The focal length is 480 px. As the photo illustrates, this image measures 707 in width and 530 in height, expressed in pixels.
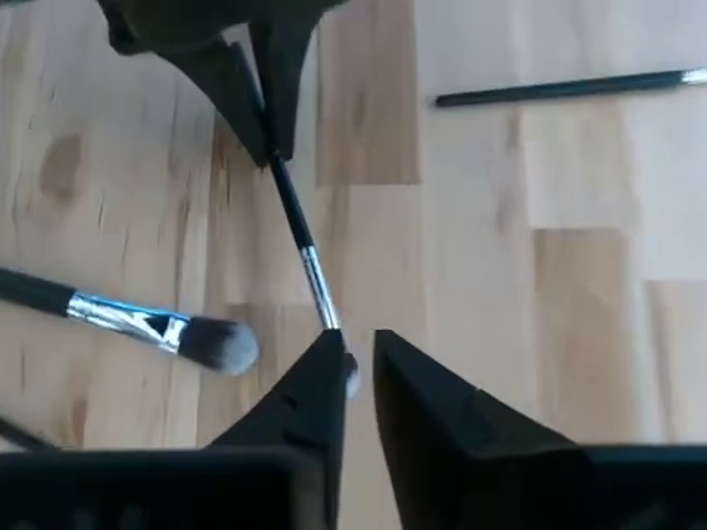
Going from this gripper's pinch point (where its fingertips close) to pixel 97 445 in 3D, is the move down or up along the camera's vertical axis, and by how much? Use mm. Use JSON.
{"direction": "down", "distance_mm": 50}

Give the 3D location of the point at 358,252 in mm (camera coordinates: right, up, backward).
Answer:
(2, 5, -194)

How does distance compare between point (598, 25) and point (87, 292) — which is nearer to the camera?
point (87, 292)

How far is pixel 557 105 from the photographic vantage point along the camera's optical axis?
0.690 feet

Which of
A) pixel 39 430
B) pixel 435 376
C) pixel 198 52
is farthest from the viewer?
pixel 39 430

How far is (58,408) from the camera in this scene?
6.95 inches

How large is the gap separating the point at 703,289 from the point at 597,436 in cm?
7.3

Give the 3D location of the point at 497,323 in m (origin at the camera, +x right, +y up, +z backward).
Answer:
(0.055, -0.023, -0.190)

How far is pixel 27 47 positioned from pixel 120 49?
10.9 centimetres

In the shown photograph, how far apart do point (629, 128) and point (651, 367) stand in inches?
3.88

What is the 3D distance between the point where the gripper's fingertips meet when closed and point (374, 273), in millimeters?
84

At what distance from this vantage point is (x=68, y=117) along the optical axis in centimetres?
20.1

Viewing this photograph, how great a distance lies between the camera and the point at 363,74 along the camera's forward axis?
0.21 meters

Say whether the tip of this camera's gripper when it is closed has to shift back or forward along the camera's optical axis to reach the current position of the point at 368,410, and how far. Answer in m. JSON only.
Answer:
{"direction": "forward", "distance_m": 0.072}

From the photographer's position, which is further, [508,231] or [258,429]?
[508,231]

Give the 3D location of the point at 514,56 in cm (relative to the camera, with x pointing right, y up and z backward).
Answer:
(7.0, 9.2, -21.4)

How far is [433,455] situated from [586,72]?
203 millimetres

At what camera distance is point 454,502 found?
0.206 ft

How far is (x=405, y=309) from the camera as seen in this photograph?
0.19 meters

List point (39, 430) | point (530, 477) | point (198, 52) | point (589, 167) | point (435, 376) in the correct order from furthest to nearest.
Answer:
point (589, 167), point (39, 430), point (198, 52), point (435, 376), point (530, 477)

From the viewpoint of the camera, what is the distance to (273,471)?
0.111ft

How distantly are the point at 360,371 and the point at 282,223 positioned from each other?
0.07 meters

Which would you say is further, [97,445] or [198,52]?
[97,445]

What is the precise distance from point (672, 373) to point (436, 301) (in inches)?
3.63

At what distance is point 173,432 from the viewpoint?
177 mm

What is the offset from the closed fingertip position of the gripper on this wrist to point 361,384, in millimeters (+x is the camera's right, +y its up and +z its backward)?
(0, -27, -74)

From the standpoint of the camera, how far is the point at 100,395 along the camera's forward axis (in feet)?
0.58
